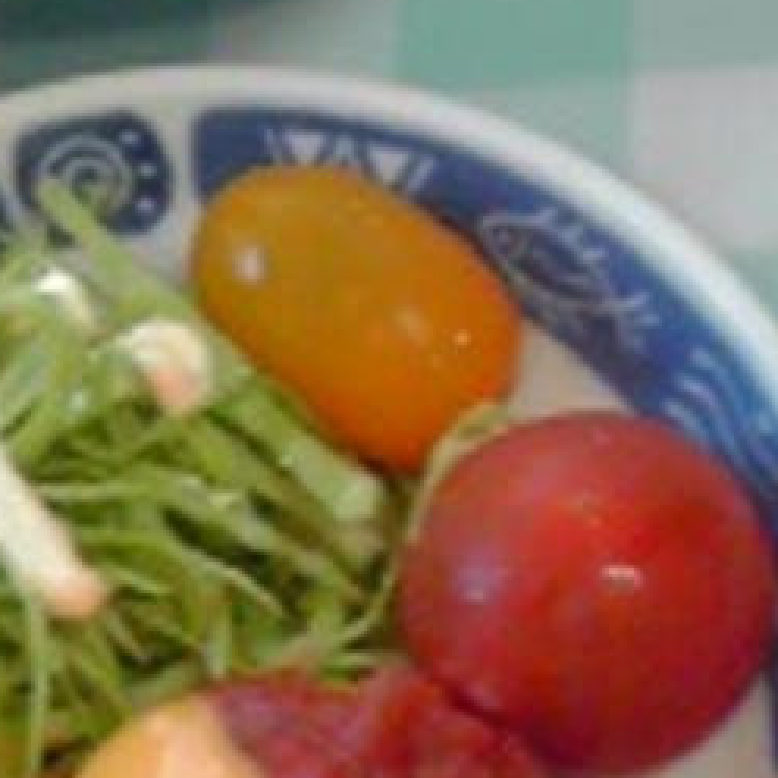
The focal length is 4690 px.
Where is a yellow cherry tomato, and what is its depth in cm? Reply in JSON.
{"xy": [356, 305], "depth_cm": 56.2}
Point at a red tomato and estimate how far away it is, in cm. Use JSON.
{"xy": [591, 588], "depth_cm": 53.1}
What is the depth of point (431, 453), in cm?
56.4
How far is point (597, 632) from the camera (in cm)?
53.0
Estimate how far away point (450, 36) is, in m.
0.604
